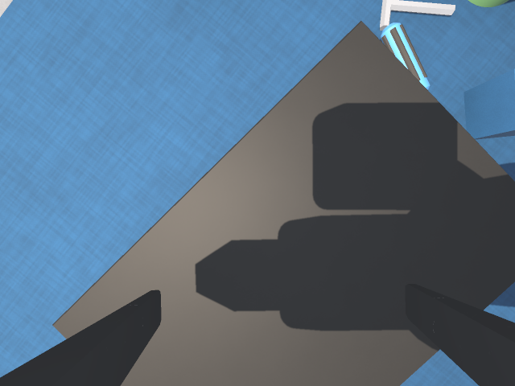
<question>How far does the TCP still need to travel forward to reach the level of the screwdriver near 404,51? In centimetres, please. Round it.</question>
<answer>9 centimetres</answer>
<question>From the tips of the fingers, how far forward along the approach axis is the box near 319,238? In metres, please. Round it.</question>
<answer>0.03 metres</answer>
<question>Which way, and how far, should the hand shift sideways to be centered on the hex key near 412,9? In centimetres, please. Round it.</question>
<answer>right by 12 centimetres</answer>
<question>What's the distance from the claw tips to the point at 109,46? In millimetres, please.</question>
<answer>243 millimetres</answer>
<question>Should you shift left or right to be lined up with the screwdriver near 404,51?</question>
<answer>right</answer>
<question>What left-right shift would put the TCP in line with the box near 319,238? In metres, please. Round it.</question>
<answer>right by 0.02 metres</answer>
